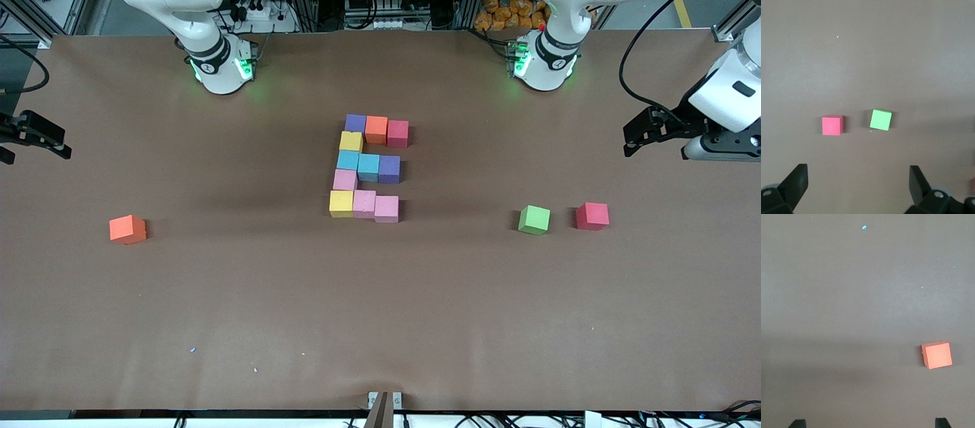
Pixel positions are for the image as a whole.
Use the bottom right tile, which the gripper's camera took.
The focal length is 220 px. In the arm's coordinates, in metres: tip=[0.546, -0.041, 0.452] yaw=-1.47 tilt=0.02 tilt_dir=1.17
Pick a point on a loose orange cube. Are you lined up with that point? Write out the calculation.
Loose orange cube: at (937, 355)
Spot straight below the gripper: (883, 345)
Gap right in the picture ≈ 0.140 m
Gap up in the picture ≈ -0.020 m
Picture right, in the arm's axes = (cos(yaw), sin(yaw)) = (cos(-1.47), sin(-1.47)) = (0.101, -0.995)
Picture up, in the arm's axes = (-sin(yaw), cos(yaw)) = (0.995, 0.101)
Move = gap right × picture right + gap up × picture up = 0.140 × (0.101, -0.995) + (-0.020) × (0.995, 0.101) = (-0.006, -0.141) m
Target = tip + move = (0.546, -0.041) + (-0.006, -0.141) = (0.540, -0.182) m
Distance to move = √((-0.006)² + (-0.141)²) = 0.141 m
Lined up (within 0.02 m)? 0.141 ≥ 0.02, so no
